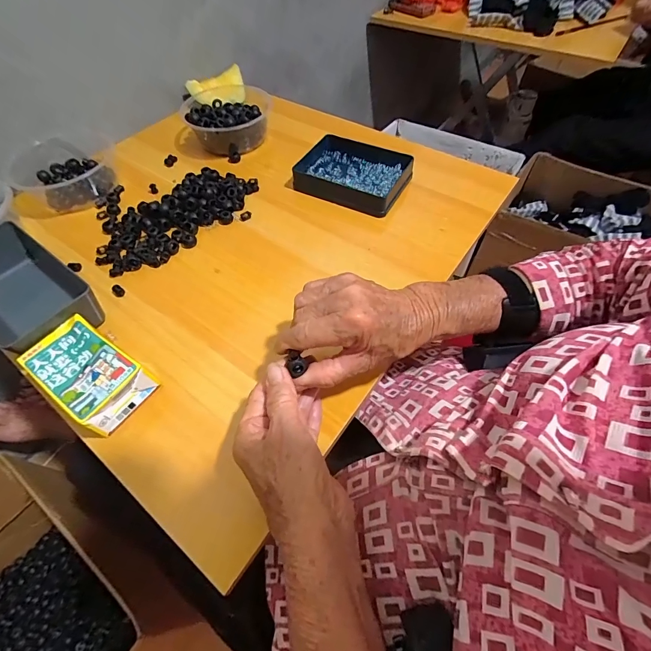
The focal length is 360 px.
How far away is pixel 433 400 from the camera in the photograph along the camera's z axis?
1.004 feet

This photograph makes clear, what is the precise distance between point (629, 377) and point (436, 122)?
1587mm

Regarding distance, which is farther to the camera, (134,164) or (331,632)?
(134,164)

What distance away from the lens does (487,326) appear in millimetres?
319

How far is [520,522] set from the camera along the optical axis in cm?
18.0

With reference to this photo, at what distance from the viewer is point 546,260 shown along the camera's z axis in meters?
0.331

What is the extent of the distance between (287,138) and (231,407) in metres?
0.477

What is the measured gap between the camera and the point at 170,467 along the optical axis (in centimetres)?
31.5

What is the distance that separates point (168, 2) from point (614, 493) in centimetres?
83.2

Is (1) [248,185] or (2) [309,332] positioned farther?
(1) [248,185]

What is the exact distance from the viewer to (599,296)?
1.030 ft

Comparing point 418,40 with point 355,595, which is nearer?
point 355,595

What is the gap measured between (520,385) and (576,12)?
3.712 feet

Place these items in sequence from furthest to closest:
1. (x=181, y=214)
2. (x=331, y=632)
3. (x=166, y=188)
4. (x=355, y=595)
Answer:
(x=166, y=188)
(x=181, y=214)
(x=355, y=595)
(x=331, y=632)

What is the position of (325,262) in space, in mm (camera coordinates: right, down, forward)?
(0, -79, 442)

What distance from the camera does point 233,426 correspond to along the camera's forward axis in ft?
1.097

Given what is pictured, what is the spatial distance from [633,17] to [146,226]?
1153 mm

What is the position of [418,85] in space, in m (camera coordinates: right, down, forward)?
(0.335, -0.873, 1.256)

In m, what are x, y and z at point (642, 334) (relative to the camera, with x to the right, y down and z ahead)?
(0.194, 0.005, 0.221)

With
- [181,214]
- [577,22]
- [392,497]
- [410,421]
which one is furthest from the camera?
[577,22]

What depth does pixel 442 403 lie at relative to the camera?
29.9 centimetres

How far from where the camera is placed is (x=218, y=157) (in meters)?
0.571

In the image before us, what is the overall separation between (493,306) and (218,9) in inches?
29.04
